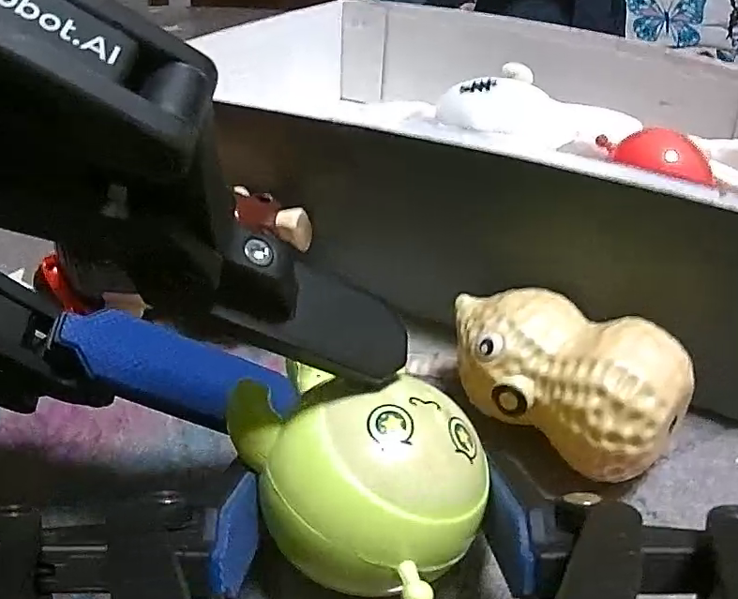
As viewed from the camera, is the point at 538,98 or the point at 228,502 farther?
the point at 538,98

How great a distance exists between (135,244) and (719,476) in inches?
6.72

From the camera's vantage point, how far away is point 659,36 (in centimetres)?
144.2

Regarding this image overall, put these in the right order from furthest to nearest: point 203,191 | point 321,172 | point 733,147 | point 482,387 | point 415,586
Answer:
point 733,147 → point 321,172 → point 482,387 → point 415,586 → point 203,191

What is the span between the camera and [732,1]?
1419 mm

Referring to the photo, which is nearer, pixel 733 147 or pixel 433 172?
pixel 433 172

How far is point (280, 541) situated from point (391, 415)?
35mm

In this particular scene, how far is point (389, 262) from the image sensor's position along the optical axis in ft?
0.78

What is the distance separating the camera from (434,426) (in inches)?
5.26

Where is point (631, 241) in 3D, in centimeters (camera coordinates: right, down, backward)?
(7.4, -1.6, -18.8)

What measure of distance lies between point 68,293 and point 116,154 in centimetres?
16.9

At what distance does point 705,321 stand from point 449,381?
0.271 feet

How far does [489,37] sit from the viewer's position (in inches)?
14.45

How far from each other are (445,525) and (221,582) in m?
0.05

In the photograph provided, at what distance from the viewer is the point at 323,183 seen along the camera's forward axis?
23.4 centimetres

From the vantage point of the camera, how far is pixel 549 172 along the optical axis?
0.623 feet

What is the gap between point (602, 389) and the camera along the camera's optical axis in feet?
0.54

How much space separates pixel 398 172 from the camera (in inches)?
8.54

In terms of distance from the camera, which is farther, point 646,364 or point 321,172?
point 321,172

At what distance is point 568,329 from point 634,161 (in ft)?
0.37

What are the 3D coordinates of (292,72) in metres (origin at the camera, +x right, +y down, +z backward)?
(-0.045, -0.132, -0.388)

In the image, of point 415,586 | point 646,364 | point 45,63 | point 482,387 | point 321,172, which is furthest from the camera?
point 321,172

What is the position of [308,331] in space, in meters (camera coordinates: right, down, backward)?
(-0.011, 0.006, -0.126)
